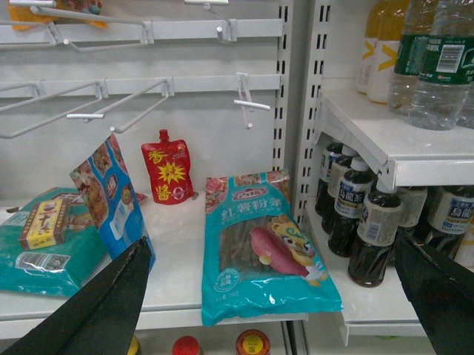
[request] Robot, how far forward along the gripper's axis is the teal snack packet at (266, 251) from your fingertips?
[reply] Approx. 11.2 inches.
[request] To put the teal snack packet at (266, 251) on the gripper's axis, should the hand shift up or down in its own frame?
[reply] Down.
